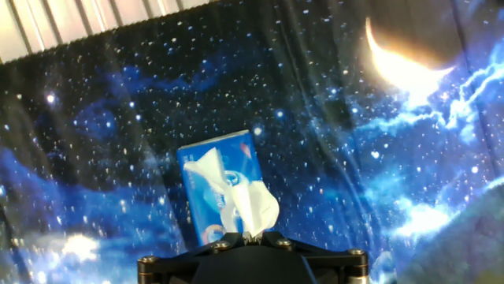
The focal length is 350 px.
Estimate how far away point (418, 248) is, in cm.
50.8
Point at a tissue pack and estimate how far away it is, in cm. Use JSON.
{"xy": [217, 161], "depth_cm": 42.1}
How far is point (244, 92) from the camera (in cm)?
47.4
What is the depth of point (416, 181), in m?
0.500
